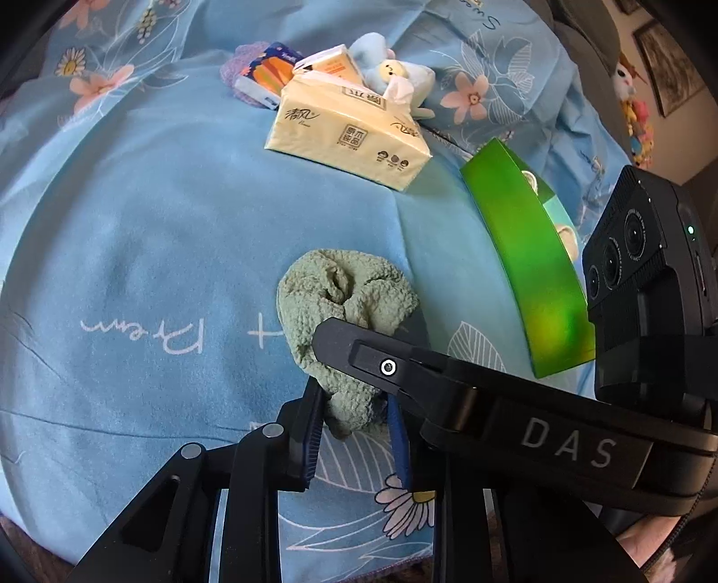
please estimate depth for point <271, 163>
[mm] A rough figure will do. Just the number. 174
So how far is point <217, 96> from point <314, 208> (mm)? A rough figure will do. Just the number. 176
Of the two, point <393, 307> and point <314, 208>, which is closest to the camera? point <393, 307>
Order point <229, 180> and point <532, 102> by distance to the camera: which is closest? point <229, 180>
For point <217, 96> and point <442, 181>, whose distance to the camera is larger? point <442, 181>
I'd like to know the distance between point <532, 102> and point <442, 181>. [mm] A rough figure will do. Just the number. 279
